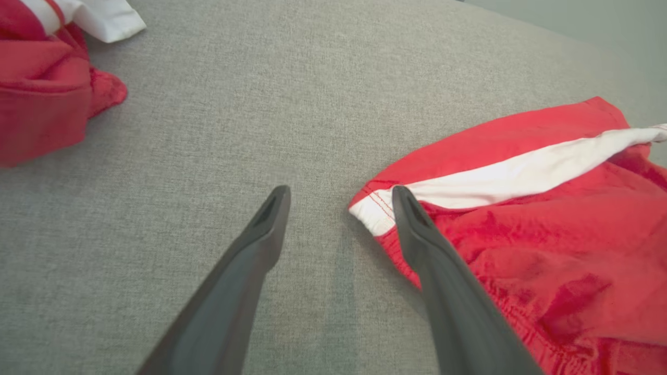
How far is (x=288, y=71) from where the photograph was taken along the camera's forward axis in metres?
0.197

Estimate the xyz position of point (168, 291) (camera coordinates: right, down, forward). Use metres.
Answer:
(-0.088, 0.060, 0.134)

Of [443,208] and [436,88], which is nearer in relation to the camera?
[443,208]

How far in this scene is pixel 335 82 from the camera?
7.94 inches

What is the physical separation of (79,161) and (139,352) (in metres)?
0.113

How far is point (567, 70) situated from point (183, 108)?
414mm

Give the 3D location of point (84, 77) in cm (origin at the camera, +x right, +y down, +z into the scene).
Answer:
(-12.6, -5.2, 12.2)

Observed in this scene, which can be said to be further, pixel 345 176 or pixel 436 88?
pixel 436 88

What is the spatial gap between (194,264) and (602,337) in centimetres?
20.0

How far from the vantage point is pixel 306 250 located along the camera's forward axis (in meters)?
0.154

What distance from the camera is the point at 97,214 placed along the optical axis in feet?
0.452

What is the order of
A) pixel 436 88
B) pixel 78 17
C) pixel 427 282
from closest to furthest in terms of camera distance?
pixel 427 282 < pixel 78 17 < pixel 436 88

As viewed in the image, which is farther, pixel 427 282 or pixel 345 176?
pixel 345 176

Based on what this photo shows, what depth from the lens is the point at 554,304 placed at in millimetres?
114

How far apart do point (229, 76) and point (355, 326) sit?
0.616ft

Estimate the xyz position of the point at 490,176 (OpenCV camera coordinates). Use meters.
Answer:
(0.105, -0.002, 0.170)

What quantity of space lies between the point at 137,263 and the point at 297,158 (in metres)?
0.108

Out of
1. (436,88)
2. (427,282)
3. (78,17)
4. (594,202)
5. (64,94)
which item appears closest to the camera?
(427,282)

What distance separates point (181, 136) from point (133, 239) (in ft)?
0.220

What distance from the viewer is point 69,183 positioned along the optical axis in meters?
0.140

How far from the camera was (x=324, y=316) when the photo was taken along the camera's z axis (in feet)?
0.479

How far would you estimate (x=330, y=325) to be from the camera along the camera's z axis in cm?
14.5

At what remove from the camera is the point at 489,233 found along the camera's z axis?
0.500 ft
